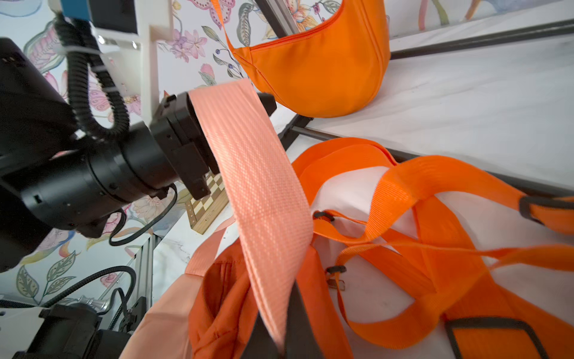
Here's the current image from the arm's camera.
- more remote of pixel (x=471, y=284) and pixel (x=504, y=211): Pixel (x=504, y=211).
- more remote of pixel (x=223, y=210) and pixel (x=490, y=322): Pixel (x=223, y=210).
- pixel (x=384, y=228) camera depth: 172 mm.
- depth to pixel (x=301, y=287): 166 mm.
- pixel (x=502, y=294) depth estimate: 135 mm.
